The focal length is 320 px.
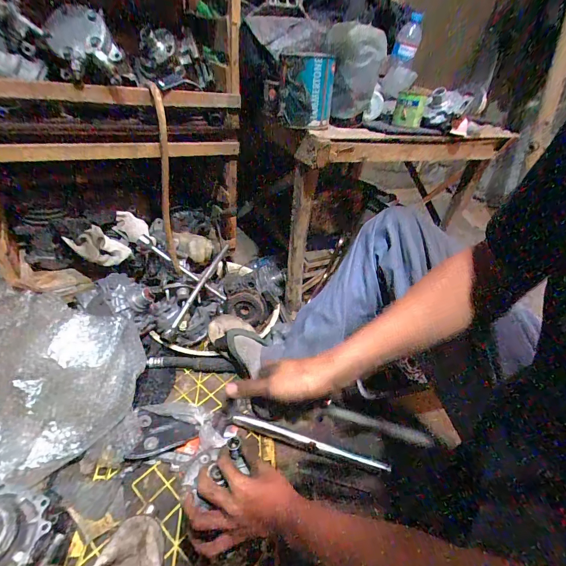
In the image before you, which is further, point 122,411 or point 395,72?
point 395,72

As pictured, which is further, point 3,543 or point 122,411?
point 122,411

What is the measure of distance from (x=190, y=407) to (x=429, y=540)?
47.5cm

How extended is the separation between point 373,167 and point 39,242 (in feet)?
2.788

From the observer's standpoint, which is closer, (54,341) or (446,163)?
(54,341)

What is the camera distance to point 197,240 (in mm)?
937

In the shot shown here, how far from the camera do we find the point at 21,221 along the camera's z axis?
781 mm

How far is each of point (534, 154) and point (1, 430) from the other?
5.742 ft

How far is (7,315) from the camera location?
60.7cm

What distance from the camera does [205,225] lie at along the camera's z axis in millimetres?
1041

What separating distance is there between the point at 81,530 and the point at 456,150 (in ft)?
3.561

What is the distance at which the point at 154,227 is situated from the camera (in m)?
0.966

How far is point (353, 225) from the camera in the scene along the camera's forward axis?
87.6 centimetres

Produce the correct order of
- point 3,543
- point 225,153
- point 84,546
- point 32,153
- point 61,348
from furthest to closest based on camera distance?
point 225,153, point 32,153, point 61,348, point 84,546, point 3,543

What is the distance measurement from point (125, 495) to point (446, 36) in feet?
4.294

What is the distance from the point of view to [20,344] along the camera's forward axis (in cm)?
59.2

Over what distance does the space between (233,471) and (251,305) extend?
0.471 meters

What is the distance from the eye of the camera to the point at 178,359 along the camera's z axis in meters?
0.753

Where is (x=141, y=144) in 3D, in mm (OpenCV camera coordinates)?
(-319, -311, 726)

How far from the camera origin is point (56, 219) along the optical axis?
2.558 ft

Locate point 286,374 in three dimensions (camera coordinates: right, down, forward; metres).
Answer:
(0.004, 0.106, 0.372)

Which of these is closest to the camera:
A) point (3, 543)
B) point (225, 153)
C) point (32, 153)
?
point (3, 543)

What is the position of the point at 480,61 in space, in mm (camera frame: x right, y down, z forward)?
(514, -576, 837)
